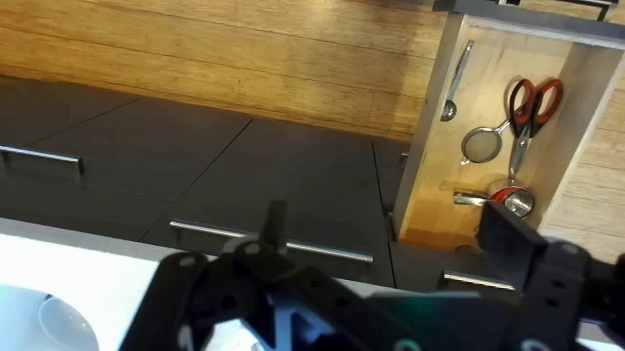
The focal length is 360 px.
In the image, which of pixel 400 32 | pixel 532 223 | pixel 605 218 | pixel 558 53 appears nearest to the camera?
pixel 558 53

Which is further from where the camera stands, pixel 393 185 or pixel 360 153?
pixel 360 153

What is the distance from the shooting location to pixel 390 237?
811 millimetres

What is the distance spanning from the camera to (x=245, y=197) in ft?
2.677

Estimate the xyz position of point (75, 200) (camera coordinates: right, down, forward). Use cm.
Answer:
(-46.0, 4.6, 68.7)

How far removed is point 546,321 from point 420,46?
4.433 feet

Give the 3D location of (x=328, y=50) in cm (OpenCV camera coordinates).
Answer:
(4.9, -47.0, 132.9)

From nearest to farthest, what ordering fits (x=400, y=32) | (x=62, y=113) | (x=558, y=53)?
1. (x=558, y=53)
2. (x=62, y=113)
3. (x=400, y=32)

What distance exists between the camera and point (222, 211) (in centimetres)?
74.4

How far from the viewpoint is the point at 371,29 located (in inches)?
50.61

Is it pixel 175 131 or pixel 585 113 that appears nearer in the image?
pixel 585 113

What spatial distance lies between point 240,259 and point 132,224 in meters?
0.618

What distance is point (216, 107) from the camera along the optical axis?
1.449 meters

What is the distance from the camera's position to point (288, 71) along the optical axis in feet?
4.504

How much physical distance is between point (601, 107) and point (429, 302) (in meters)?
0.703

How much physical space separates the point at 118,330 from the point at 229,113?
92.6cm

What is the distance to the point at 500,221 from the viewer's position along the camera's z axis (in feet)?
0.468

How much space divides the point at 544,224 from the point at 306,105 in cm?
93.7

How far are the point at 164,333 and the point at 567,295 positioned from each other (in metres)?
0.096

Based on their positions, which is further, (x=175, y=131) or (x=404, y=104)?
(x=404, y=104)

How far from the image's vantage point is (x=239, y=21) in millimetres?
1312

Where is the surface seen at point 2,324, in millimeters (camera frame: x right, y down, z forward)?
(-674, 319, 774)

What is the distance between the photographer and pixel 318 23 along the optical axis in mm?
1293
